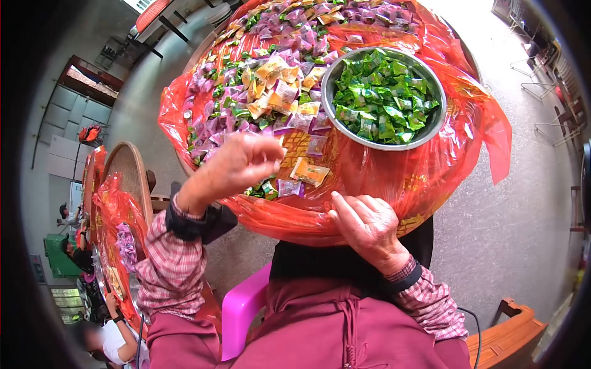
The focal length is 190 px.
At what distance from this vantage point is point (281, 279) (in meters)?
0.405

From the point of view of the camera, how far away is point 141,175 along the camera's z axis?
473mm

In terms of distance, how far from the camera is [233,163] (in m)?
0.196

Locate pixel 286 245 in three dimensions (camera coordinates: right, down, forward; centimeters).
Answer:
(-5.8, 14.7, 45.2)

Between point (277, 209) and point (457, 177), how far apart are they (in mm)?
311

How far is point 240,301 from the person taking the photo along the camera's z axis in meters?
0.349

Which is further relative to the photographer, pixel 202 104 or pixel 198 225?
pixel 202 104

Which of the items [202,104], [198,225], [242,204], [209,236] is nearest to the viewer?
[198,225]

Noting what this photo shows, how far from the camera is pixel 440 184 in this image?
0.805 ft

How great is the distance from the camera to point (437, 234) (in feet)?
2.527

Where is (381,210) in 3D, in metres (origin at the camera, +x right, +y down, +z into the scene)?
(0.098, 0.033, 0.243)

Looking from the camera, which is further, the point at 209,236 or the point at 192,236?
the point at 209,236

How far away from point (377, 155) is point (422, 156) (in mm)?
78

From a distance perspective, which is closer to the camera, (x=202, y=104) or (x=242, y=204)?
(x=242, y=204)

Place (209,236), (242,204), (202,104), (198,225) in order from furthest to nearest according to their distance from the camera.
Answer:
(202,104) > (242,204) > (209,236) > (198,225)

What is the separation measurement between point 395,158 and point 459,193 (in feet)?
2.703

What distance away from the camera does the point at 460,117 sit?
25.8cm

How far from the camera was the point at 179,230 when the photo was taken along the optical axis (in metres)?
0.178

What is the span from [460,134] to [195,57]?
822 mm

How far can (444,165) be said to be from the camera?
0.808 ft

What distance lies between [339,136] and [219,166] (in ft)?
0.707

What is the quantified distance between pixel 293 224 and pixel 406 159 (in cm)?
21.0

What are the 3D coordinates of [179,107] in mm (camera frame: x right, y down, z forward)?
(-374, -228, 414)
